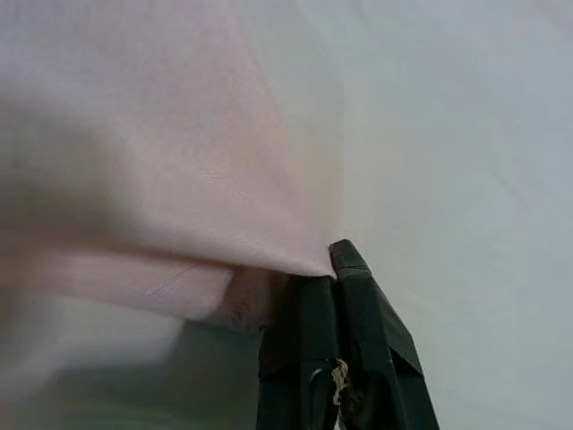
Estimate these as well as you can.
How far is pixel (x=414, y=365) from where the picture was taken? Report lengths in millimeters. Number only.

68

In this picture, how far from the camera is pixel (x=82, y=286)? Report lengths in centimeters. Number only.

8.6

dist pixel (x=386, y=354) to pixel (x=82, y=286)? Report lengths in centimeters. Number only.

7.1

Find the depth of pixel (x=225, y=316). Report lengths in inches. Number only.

3.5

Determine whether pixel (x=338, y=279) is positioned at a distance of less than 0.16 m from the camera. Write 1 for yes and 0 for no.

1

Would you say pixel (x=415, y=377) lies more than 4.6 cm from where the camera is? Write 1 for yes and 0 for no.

1

